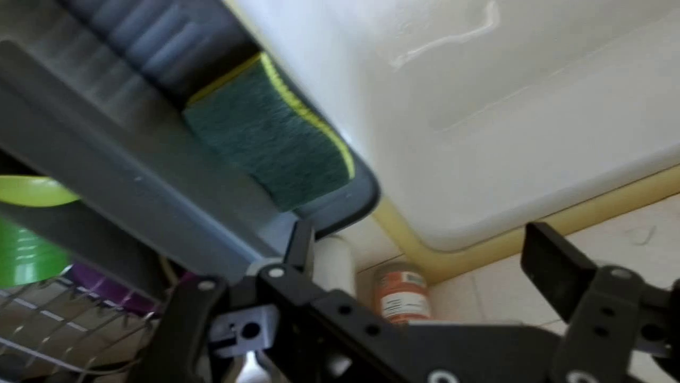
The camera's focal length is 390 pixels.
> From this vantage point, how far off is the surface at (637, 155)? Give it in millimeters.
421 millimeters.
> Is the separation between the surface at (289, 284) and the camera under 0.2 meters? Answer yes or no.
Yes.
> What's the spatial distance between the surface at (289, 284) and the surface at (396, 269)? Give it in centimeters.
37.8 centimeters.
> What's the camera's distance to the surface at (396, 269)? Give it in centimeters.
47.3 centimeters.
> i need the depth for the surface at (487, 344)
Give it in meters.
0.089 meters.
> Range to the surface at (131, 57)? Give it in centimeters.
26.5 centimeters.
